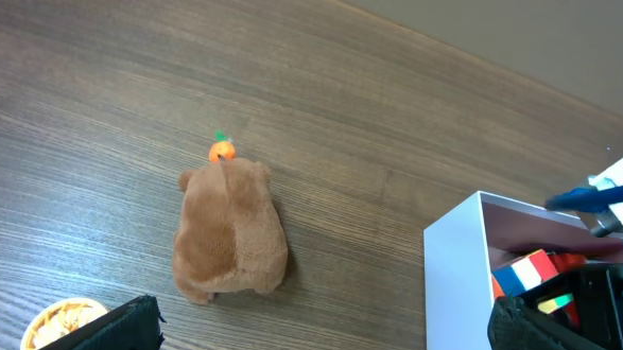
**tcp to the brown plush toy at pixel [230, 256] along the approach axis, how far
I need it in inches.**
4.3 inches

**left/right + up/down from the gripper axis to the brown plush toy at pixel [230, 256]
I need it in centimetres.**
left by 6.1 centimetres / down by 6.1 centimetres

